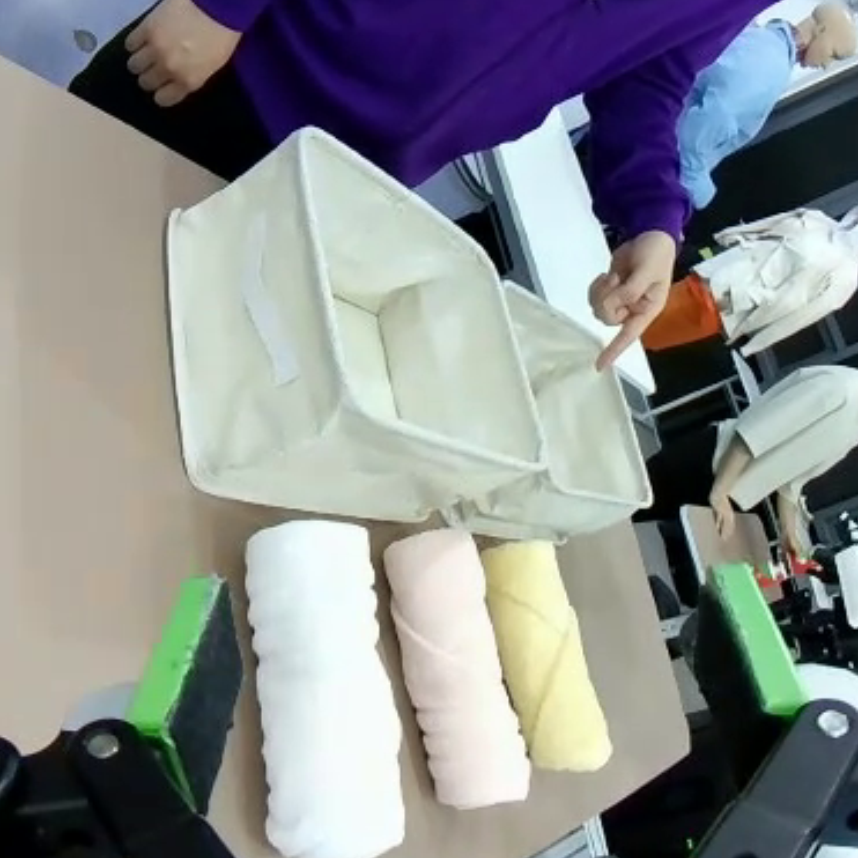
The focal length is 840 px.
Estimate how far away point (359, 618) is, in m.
0.486
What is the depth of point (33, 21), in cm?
172.2
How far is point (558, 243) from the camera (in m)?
1.632
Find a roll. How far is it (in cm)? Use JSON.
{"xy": [449, 653], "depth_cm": 59.3}
